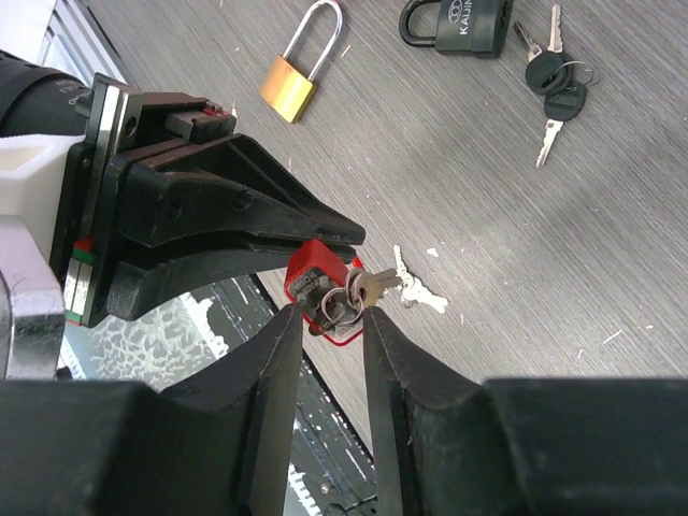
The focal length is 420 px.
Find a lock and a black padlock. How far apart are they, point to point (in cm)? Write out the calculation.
Lock: at (287, 90), depth ≈ 42.0 cm
Black padlock: at (471, 26), depth ≈ 31.3 cm
Gap in the image plane ≈ 15.0 cm
Depth gap = 42.0 - 31.3 = 10.7 cm
Straight-line distance = sqrt(gap in the image plane^2 + depth gap^2) = sqrt(15.0^2 + 10.7^2) = 18.4 cm
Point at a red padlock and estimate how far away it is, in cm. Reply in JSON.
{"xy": [316, 271], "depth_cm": 15.1}
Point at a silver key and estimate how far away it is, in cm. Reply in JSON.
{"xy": [553, 128], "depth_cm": 31.6}
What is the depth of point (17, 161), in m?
0.103
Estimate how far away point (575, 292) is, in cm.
32.7
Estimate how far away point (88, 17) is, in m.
0.606
